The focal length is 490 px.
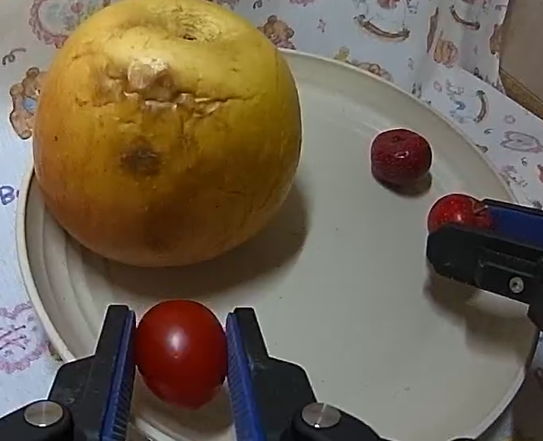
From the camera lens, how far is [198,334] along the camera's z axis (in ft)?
0.37

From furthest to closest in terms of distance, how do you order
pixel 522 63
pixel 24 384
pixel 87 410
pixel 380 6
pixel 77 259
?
pixel 522 63, pixel 380 6, pixel 77 259, pixel 24 384, pixel 87 410

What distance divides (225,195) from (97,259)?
5.7cm

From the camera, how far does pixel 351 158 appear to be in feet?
0.73

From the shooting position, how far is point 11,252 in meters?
0.16

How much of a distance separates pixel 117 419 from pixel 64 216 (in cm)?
7.6

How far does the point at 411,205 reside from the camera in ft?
0.70

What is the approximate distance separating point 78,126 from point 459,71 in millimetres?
345

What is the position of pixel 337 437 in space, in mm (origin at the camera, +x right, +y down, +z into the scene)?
(12, 35, 75)

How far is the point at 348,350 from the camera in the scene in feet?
0.53

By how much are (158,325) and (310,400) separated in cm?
4.4

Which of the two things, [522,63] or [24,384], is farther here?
[522,63]

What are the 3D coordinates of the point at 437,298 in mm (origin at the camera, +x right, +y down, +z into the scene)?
(66, 30, 184)

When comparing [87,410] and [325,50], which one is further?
[325,50]

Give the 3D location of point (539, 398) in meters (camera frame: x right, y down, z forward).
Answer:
(0.111, 0.071, 0.169)

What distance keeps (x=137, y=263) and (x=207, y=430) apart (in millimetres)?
54

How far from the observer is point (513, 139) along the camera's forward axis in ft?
1.04

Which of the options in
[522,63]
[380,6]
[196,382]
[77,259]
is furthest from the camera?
[522,63]

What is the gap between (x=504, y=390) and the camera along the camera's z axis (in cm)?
13.8

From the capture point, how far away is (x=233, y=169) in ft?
0.42

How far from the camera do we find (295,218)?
192 millimetres

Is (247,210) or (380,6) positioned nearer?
(247,210)

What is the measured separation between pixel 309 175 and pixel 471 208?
72 mm
